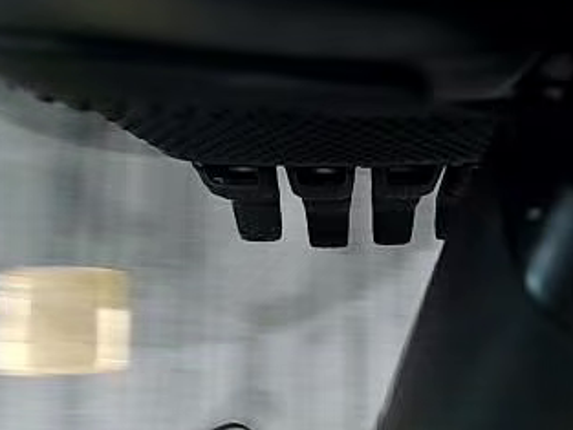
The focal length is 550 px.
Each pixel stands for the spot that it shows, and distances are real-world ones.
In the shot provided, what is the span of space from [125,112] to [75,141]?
0.670 m

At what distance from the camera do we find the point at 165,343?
0.627 meters

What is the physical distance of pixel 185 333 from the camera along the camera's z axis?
2.064 ft

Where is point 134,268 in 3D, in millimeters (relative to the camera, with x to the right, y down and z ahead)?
(-167, 63, 655)

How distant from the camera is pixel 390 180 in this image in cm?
12.8

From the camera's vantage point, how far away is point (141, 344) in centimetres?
62.7

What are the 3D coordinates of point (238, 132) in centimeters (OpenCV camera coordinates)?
(-0.6, -1.1, 7.9)

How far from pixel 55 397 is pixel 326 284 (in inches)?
12.37

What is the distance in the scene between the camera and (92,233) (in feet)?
2.194

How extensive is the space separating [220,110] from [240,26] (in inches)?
0.69

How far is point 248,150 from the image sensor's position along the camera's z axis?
86 mm

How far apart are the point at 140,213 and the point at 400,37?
2.118 feet

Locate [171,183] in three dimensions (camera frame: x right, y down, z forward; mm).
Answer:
(-130, -32, 686)

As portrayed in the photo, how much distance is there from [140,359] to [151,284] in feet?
0.276

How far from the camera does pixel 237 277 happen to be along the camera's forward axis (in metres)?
0.647

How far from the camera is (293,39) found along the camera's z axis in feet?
0.182

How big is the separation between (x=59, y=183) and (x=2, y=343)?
185 mm

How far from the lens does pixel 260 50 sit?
0.057 meters
